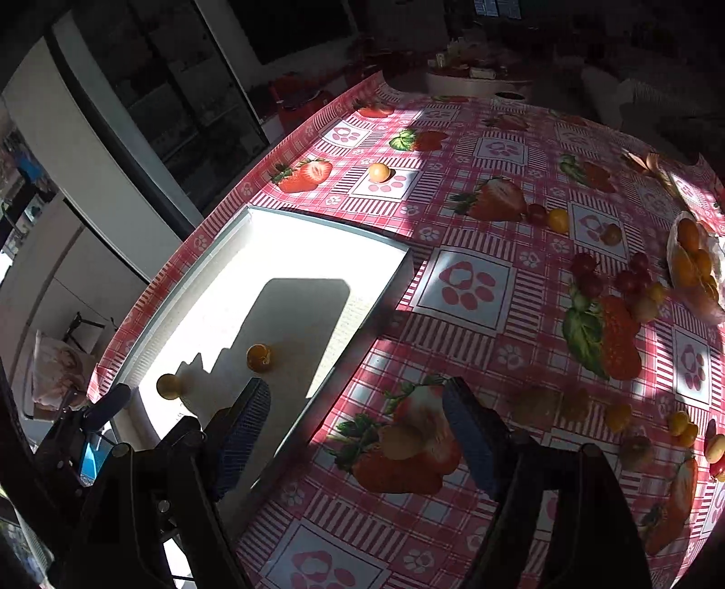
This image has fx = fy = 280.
* **the spot at pixel column 353, row 513 z-depth:** 142 mm
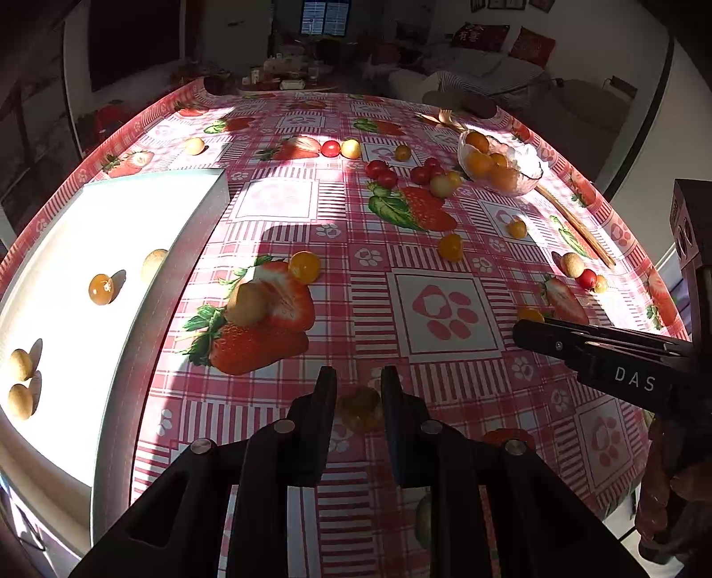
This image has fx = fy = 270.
* **the spot at pixel column 379, row 123 z-depth:** 395 mm
